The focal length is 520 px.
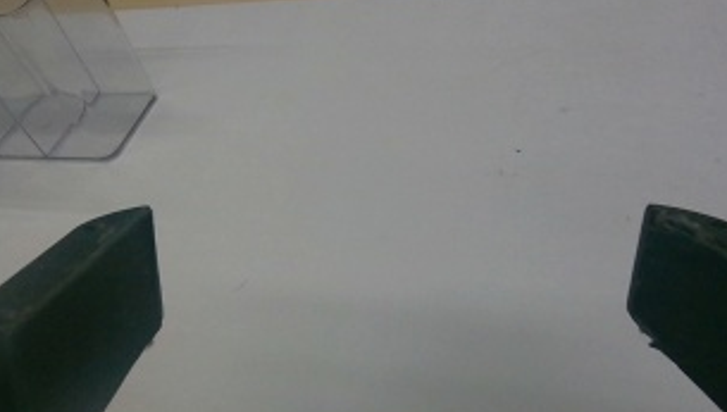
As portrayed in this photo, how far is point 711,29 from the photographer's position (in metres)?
0.27

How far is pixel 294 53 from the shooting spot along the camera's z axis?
0.31m

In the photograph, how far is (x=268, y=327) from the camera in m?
0.19

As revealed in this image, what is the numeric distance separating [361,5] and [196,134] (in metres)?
0.14

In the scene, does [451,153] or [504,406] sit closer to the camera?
[504,406]

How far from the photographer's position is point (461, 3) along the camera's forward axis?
32.1cm

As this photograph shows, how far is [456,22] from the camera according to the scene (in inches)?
12.12

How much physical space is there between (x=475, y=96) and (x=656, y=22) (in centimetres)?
11.2

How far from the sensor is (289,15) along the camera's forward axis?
0.34m

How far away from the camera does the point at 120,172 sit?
10.30 inches

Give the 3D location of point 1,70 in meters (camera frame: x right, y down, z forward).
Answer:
(-0.163, -0.061, 0.225)

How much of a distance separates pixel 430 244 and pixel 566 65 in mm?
133

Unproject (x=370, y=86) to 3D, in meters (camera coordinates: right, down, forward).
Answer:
(0.004, -0.065, 0.280)

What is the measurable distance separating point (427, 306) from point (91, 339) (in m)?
0.14

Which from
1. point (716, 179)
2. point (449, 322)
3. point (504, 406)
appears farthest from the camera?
point (716, 179)

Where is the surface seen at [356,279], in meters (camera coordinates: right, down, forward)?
(-0.003, 0.028, 0.201)

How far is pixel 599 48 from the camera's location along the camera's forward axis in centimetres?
27.4

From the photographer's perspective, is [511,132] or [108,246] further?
[511,132]

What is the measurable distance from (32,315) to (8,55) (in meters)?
0.21

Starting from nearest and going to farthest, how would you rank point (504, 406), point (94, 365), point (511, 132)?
point (94, 365) → point (504, 406) → point (511, 132)

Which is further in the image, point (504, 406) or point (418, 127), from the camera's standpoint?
point (418, 127)

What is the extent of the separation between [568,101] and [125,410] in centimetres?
23.0

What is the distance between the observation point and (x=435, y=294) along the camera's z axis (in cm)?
19.2
